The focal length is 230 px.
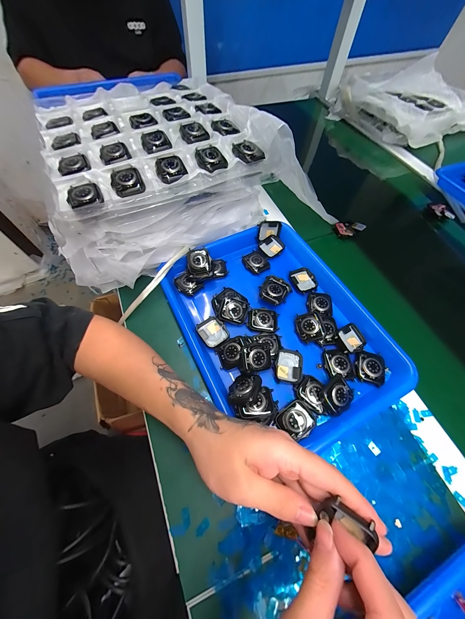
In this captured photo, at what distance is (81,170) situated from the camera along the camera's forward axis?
0.296 metres

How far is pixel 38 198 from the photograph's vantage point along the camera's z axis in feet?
4.144

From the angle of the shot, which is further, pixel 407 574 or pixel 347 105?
pixel 347 105

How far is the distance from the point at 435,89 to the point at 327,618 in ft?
3.301

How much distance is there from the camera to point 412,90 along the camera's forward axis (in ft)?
1.936

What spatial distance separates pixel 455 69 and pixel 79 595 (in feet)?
8.278

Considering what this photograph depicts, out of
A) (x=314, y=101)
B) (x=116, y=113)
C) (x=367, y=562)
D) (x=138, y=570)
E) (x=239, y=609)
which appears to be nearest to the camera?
(x=367, y=562)

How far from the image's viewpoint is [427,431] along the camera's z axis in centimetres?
28.5

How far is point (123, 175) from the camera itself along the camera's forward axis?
0.961ft

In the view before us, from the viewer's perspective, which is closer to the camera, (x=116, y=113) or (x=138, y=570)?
(x=138, y=570)

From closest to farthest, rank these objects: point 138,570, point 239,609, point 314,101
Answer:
1. point 239,609
2. point 138,570
3. point 314,101

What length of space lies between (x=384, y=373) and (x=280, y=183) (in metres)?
0.497

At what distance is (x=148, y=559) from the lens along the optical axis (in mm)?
325

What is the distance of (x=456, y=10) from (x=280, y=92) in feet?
2.679

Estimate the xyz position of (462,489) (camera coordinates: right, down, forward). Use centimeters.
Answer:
(26.1, 20.4, 25.8)

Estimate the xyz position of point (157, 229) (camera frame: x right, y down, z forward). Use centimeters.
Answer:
(-11.3, -12.0, 34.2)

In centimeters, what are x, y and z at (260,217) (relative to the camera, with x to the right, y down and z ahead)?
(4.9, -16.4, 40.5)

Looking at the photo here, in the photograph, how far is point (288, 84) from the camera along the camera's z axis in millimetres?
1136

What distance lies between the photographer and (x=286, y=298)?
1.188 ft

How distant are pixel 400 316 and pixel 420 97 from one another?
22.07 inches

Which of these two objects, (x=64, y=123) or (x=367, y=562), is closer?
(x=367, y=562)

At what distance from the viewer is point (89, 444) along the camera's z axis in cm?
41.0

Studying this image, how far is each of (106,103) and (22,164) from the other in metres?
1.099
